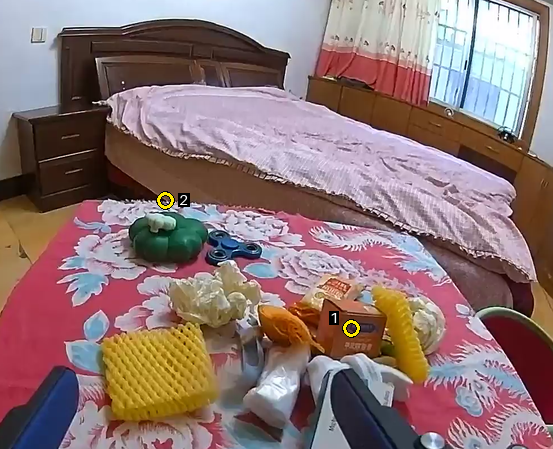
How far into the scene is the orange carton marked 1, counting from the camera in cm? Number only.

26.2

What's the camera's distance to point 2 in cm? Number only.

144.2

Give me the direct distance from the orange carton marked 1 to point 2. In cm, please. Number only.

130.9

